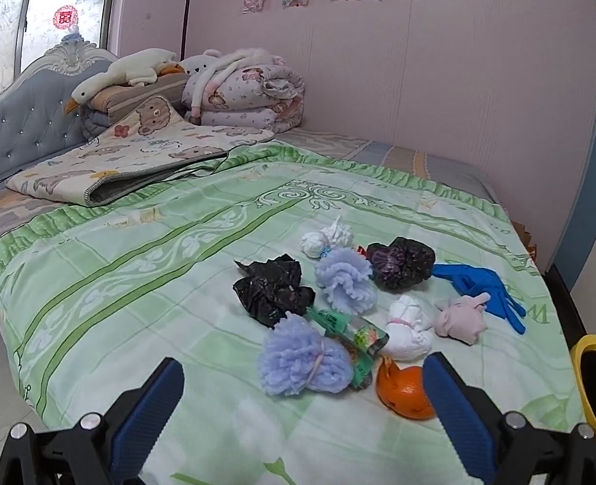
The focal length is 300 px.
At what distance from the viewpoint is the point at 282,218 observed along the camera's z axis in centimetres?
53.2

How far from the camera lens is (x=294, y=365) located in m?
0.196

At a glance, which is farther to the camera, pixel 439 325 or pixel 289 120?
pixel 289 120

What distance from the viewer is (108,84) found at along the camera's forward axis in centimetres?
123.7

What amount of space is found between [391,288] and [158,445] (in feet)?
1.026

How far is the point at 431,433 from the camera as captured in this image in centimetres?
18.0

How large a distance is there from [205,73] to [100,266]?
1.481 m

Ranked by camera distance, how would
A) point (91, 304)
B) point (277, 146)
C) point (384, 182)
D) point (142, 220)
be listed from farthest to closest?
1. point (277, 146)
2. point (384, 182)
3. point (142, 220)
4. point (91, 304)

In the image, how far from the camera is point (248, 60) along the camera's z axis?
54.34 inches

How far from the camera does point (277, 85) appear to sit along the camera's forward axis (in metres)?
1.420

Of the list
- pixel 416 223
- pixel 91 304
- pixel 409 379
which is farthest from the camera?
pixel 416 223

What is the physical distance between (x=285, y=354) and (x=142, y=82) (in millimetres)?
1767

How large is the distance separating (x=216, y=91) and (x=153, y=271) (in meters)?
1.363

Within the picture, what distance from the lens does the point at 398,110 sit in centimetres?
156.7

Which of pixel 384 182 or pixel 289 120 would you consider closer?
pixel 384 182

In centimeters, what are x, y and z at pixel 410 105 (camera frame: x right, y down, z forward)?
(65.1, -82.4, 151.9)

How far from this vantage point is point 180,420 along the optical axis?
0.573 feet

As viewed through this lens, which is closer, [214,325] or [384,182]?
[214,325]

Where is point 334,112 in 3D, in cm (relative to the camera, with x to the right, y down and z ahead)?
(22.7, -83.7, 176.2)

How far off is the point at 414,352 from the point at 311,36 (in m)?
1.978

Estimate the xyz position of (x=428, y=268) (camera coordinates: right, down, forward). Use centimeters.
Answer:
(16.2, 2.9, 34.3)

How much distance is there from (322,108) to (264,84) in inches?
21.86

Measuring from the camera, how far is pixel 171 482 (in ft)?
0.423
